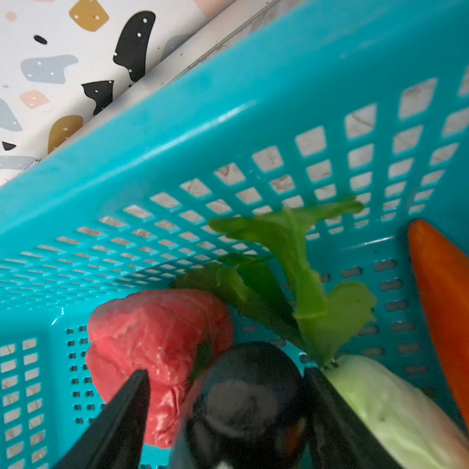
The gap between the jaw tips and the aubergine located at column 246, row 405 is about 1.9cm.
